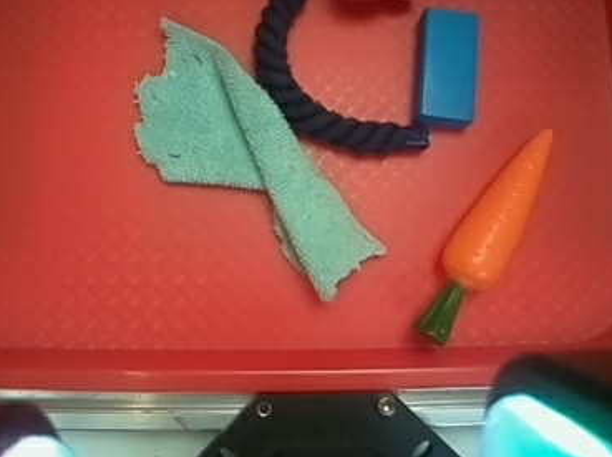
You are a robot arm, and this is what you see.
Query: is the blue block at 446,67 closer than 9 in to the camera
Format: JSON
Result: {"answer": false}
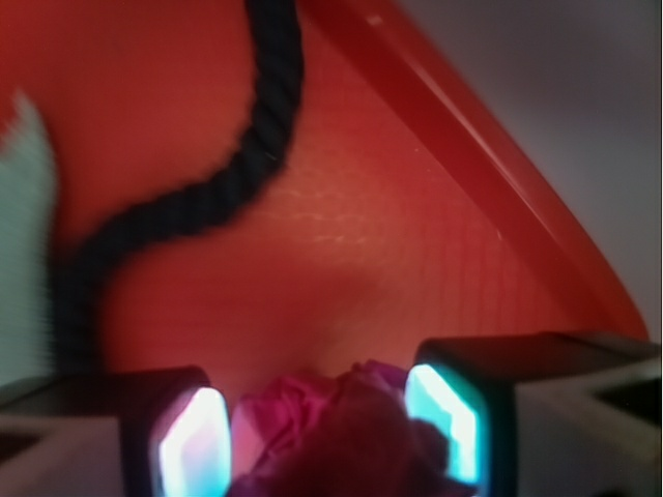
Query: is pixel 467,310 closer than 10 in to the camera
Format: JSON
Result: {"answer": true}
